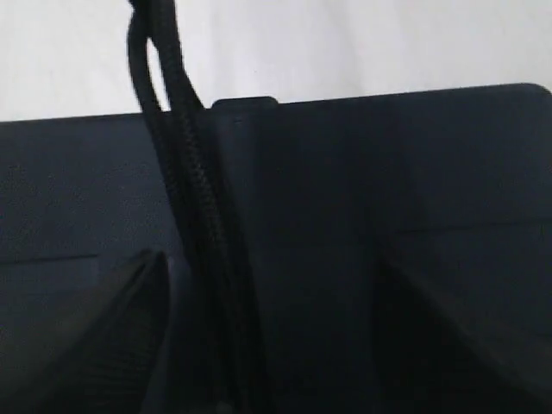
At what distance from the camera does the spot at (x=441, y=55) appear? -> roughly 25.3 cm
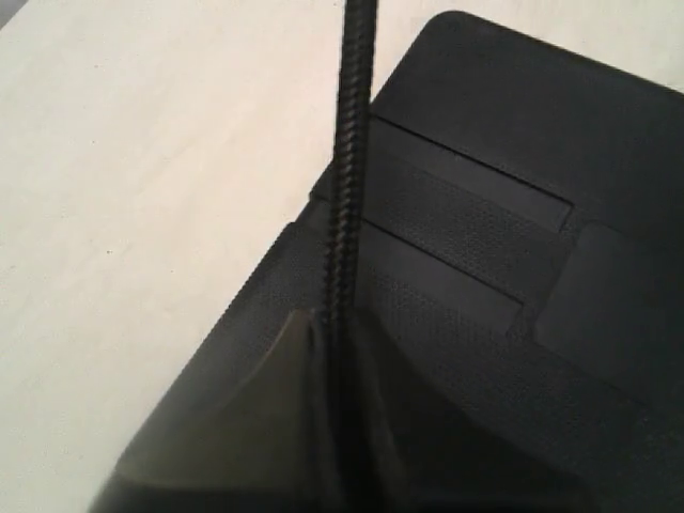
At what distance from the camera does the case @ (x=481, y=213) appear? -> roughly 16.4 cm
